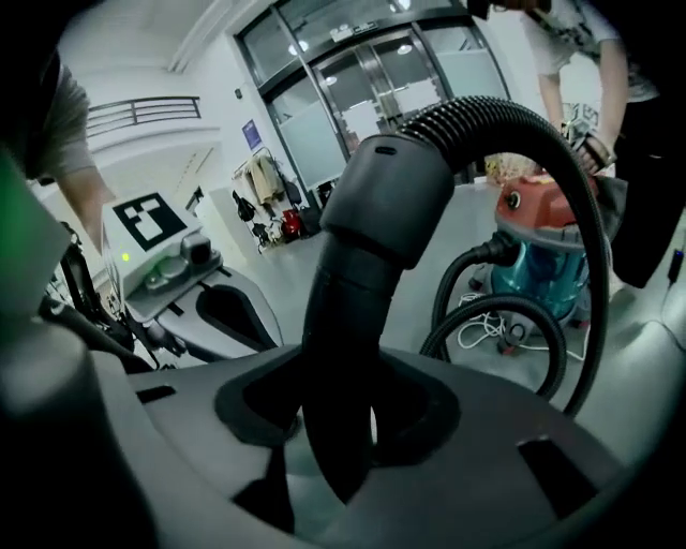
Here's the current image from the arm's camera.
**Question:** What is the true 3D distance from the point at x=316, y=234 to the point at x=307, y=163 (meters)?
**Answer:** Close to 1.32 m.

**Question:** What's the camera depth reading for the point at x=235, y=152 (meters)?
**Answer:** Approximately 2.33 m.

**Question:** Can you estimate how far the point at x=235, y=136 is from the point at x=298, y=288 (meters)?
**Answer:** It comes to 3.13 m.

**Question:** Compare the point at x=304, y=160 with the point at x=298, y=288: which one is closer to the camera?
**Answer:** Should be the point at x=298, y=288.

**Question:** Estimate how far from the lens the point at x=316, y=234 is. Measure in meters.
**Answer:** It's 2.45 m away.

**Question:** Is the point at x=462, y=209 farther from the camera than the point at x=307, y=163, or is it the other way around?
**Answer:** It's the point at x=307, y=163.

**Question:** Depth to the point at x=235, y=136, please. Measure in meters.
**Answer:** 2.15 m from the camera.

